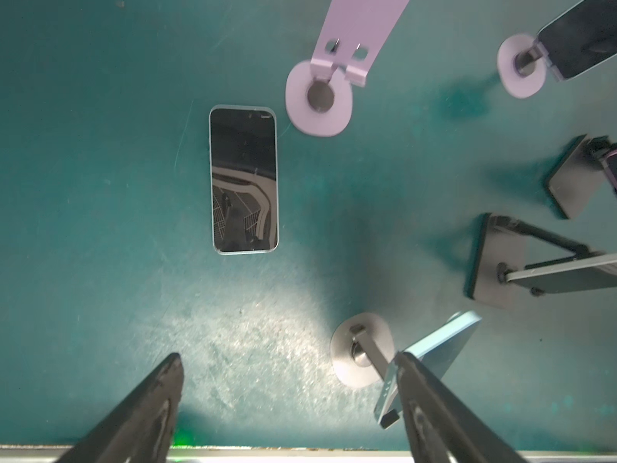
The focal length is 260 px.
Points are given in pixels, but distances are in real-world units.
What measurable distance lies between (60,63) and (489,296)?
560 millimetres

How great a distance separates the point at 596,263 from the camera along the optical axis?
263mm

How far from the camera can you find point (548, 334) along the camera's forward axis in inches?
16.34

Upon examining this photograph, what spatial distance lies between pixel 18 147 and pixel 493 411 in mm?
633

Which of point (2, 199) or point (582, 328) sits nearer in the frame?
point (2, 199)

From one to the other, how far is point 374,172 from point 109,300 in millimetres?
323

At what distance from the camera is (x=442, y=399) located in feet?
0.248

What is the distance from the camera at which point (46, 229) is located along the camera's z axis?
232 millimetres

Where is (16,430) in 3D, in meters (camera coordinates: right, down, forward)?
(-0.275, 0.175, 0.230)

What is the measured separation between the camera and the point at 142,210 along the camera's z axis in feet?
0.838

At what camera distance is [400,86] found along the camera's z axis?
1.111 ft

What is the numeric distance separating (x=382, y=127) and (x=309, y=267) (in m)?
0.189

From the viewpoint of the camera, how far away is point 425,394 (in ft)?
0.269

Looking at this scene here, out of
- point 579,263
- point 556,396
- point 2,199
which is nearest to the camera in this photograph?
point 2,199

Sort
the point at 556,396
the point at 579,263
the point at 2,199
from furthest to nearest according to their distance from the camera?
the point at 556,396 > the point at 579,263 > the point at 2,199

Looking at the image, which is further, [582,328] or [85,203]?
[582,328]

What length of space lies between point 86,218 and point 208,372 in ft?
0.634

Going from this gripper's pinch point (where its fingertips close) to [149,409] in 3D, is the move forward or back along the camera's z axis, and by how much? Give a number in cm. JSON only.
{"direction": "back", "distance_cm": 2.4}

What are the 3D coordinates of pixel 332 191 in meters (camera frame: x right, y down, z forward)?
(0.028, -0.046, 0.315)

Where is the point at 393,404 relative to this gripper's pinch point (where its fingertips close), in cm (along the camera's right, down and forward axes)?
(8.3, 9.7, 14.9)

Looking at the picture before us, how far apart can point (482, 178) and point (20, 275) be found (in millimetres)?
544

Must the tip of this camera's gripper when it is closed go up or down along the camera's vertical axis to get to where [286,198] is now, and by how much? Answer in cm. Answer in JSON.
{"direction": "up", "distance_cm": 8.4}

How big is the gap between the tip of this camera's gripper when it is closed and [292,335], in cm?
21.9

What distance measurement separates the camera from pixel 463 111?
36.7cm

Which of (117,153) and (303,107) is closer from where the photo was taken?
(117,153)

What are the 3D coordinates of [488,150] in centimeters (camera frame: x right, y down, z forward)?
(24.9, -10.7, 38.0)

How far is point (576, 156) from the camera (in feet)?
1.371
